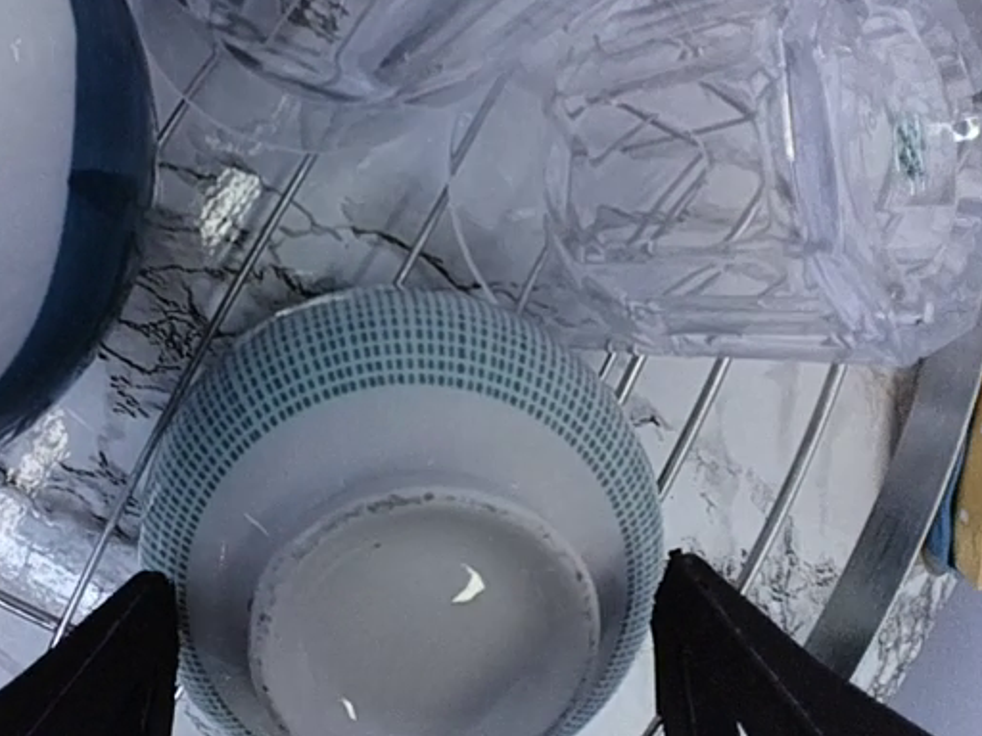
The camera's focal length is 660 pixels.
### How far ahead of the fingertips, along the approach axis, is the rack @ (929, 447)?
1.1cm

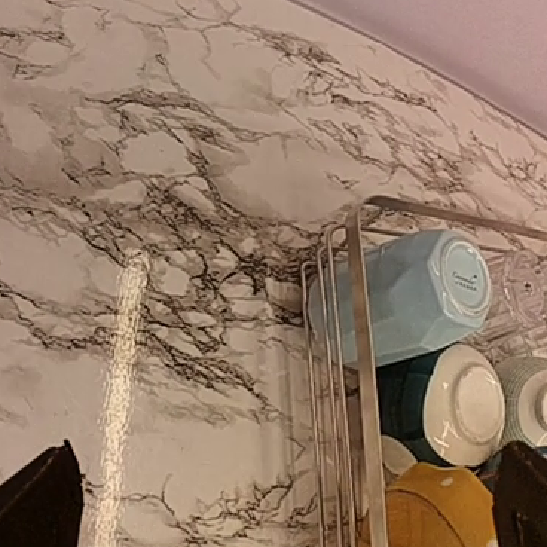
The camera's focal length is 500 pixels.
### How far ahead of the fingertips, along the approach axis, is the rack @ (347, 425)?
18.3cm

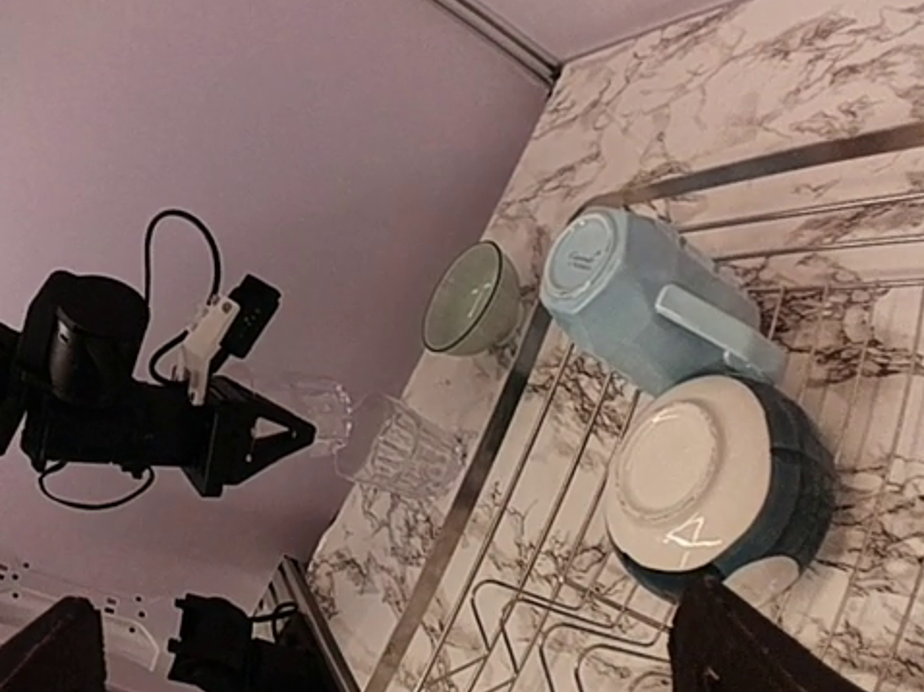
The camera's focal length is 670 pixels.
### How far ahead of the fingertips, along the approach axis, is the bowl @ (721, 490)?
11.6cm

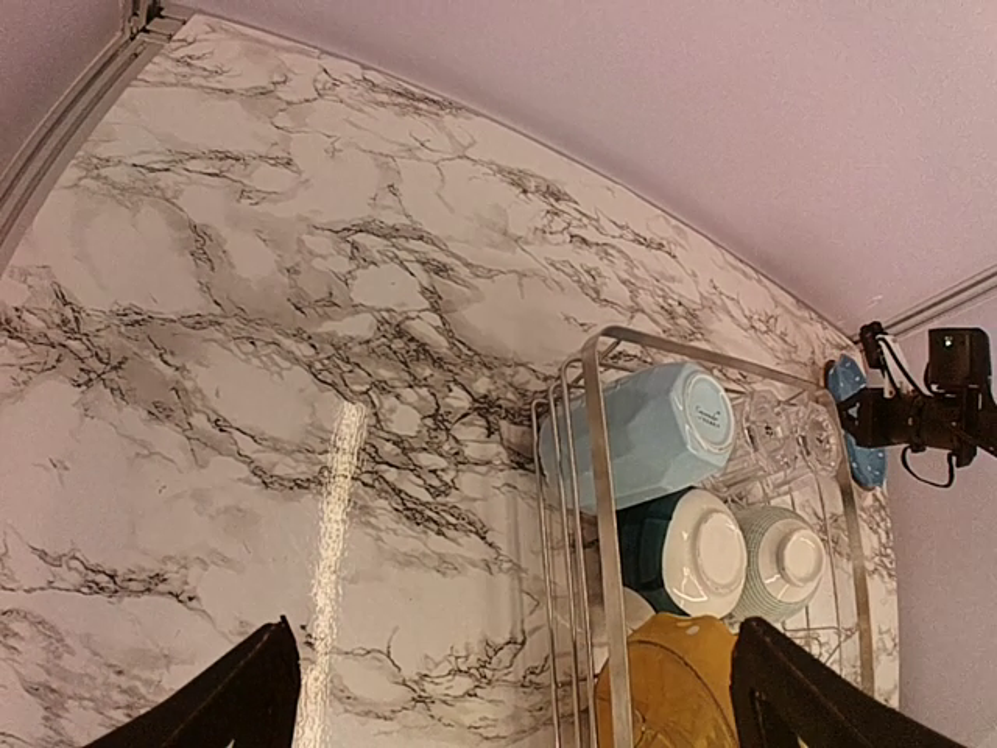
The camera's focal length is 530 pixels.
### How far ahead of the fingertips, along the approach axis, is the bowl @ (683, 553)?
17.4cm

